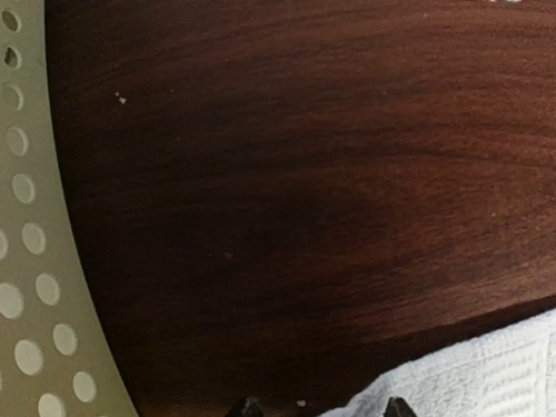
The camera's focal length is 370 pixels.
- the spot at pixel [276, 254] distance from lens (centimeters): 10.3
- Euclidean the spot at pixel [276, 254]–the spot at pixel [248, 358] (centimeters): 3.3
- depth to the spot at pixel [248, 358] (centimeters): 10.4
